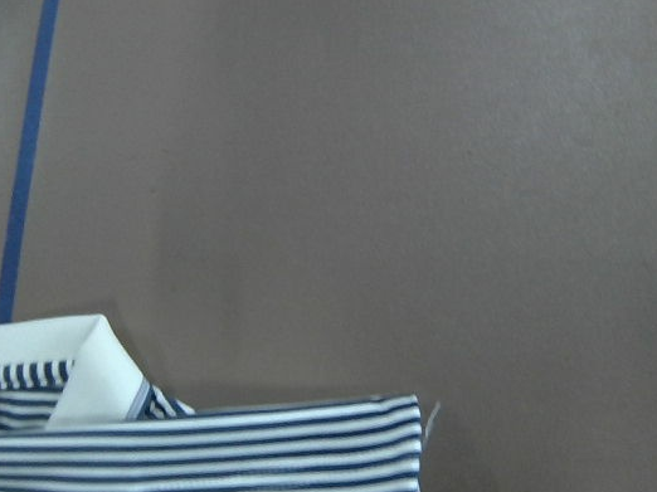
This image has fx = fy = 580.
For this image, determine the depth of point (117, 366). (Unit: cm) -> ~26.1 centimetres.
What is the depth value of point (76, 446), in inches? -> ~10.0 inches.
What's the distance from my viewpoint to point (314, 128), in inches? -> ~10.7 inches.
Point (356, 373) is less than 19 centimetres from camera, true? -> No.
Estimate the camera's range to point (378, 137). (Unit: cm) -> ~26.6 centimetres.
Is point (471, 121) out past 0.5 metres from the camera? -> No.
